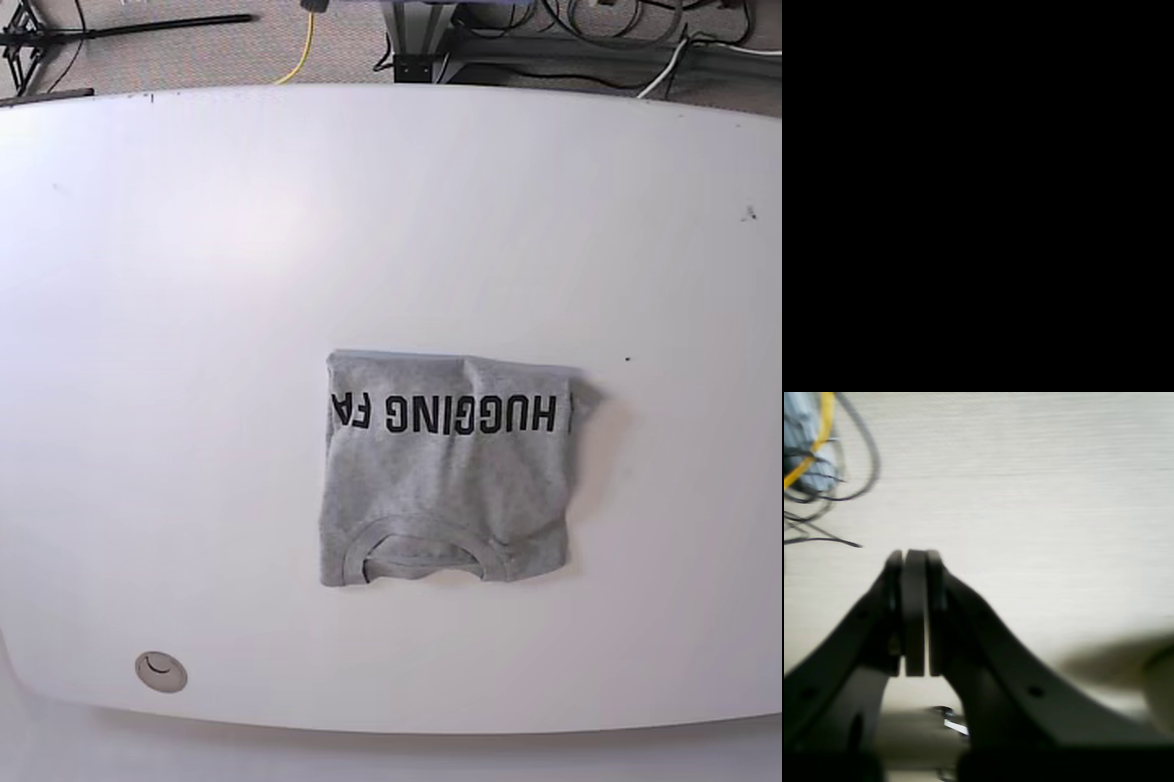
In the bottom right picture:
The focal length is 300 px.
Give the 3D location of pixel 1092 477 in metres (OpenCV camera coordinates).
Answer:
(0.116, -0.116, 0.341)

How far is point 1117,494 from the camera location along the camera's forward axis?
1.179ft

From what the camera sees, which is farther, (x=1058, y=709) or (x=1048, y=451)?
(x=1048, y=451)

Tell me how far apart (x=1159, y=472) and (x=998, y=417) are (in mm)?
183

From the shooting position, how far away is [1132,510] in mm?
378

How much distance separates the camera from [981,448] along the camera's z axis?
0.986 ft

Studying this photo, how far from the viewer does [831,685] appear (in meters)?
0.06

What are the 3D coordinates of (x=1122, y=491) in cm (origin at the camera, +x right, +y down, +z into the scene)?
(15.3, -10.4, 35.8)

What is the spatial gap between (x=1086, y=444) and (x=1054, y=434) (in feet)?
0.12

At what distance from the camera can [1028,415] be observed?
11.34 inches

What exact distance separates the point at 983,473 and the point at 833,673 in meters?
0.30

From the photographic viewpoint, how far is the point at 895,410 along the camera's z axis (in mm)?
264

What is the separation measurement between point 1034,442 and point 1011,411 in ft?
0.13

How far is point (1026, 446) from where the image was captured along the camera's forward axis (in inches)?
12.10

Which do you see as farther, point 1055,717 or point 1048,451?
point 1048,451

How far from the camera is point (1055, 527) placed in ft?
1.25

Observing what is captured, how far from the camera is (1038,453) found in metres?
0.31

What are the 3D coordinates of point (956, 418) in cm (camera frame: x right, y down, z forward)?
(-2.1, -15.7, 27.8)

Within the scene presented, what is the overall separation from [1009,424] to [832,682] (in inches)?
11.66

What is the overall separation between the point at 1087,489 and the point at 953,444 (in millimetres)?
156
